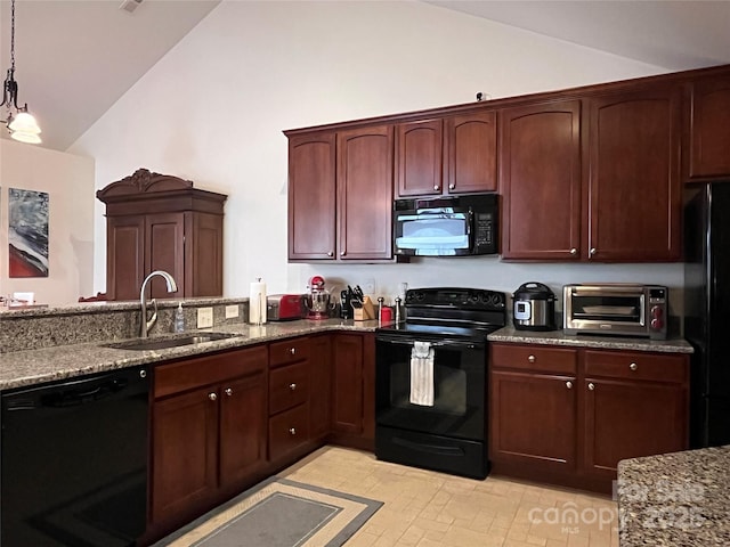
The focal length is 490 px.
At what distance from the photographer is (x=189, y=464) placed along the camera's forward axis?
2.42 meters

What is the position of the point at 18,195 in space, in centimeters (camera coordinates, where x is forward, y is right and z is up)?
(507, -357, 81)

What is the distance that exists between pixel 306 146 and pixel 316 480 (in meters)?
2.53

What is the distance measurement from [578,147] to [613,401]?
1.55 m

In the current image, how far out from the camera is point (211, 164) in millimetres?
5051

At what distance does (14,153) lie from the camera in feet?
16.5

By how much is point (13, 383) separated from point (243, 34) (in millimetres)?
4205

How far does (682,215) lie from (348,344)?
2257 millimetres

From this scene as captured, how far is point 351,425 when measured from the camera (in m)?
3.53

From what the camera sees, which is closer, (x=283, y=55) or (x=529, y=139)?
(x=529, y=139)

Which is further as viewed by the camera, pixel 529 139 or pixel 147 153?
pixel 147 153

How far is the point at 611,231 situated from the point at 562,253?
0.31 m

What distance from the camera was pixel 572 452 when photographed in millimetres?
2875

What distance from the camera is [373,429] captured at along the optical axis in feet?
11.3

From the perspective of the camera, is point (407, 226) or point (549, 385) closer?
point (549, 385)

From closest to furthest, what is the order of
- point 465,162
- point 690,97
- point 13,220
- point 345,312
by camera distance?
point 690,97, point 465,162, point 345,312, point 13,220

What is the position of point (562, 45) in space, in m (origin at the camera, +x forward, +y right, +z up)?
(3.49, 1.40, 1.62)

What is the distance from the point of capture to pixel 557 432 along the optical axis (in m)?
2.92

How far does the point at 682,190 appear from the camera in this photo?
2865mm

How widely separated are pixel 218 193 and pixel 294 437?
273 centimetres

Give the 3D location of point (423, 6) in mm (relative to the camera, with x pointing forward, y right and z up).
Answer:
(3957, 473, 2152)

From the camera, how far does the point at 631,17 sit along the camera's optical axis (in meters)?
2.72

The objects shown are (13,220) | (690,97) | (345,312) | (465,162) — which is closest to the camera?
(690,97)
